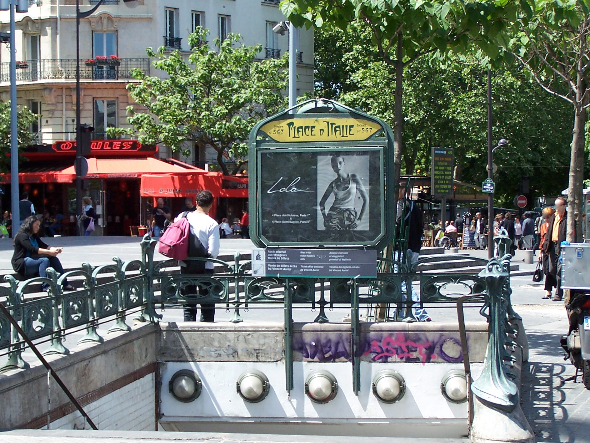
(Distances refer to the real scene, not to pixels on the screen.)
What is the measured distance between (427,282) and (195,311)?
2.92 m

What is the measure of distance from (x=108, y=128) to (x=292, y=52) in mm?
18482

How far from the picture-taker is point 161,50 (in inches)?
1420

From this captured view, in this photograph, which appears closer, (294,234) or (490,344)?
(490,344)

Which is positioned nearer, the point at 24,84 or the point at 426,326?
the point at 426,326

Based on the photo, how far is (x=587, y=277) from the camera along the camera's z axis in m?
8.31

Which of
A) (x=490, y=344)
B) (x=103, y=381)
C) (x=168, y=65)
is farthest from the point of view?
(x=168, y=65)

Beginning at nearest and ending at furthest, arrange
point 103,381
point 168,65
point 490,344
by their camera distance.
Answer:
point 490,344 < point 103,381 < point 168,65

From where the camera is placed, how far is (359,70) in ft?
137

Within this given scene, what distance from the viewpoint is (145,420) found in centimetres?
931

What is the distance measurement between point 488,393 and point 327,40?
41334 millimetres

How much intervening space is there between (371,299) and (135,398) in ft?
9.29

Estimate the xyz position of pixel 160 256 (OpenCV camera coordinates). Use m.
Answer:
(-3.34, 0.86, 20.46)

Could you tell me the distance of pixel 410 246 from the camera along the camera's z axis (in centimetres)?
1141

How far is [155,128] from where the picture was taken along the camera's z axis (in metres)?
35.5

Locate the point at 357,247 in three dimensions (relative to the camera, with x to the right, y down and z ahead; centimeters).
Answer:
(64, 26, 849)

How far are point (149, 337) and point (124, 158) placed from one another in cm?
2844

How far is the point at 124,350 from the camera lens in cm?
873

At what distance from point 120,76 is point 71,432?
112 feet

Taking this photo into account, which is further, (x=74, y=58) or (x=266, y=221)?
(x=74, y=58)

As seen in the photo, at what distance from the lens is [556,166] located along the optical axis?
165ft

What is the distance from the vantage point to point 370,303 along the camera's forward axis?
9.07m

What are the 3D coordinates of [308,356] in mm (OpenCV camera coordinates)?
(152, 1479, 9109)
